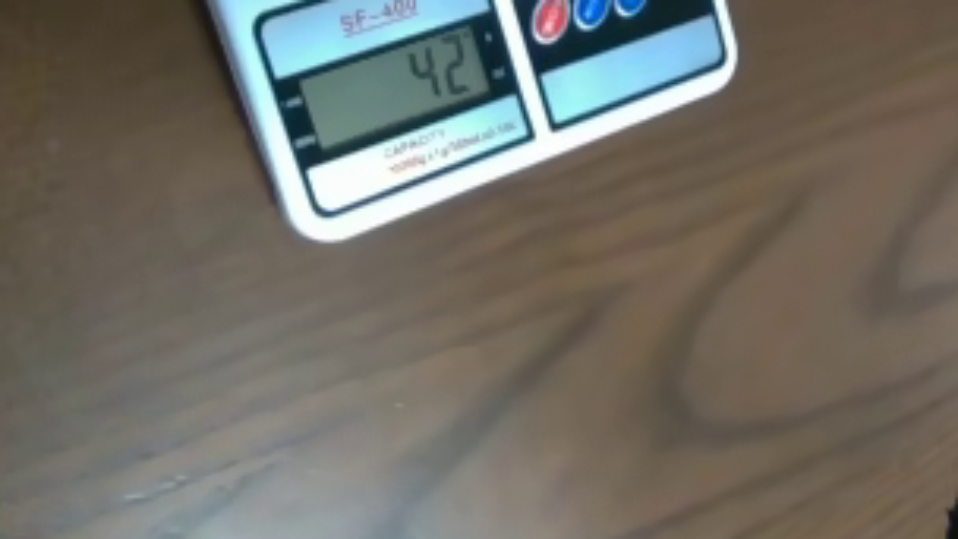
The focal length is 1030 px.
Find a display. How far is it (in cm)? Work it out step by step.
Position in the image: (420, 77)
Opposite edges: (314, 115), (478, 57)
Span in pixels = √((478 - 314)² + (115 - 57)²) = 174 px
Actual span ≈ 4.9 cm
Depth = focal length · actual span / span in pixels = 1030 · 4.9 / 174 = 29.0 cm
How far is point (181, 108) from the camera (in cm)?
27.2
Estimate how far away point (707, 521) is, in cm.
31.9
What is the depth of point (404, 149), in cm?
27.7
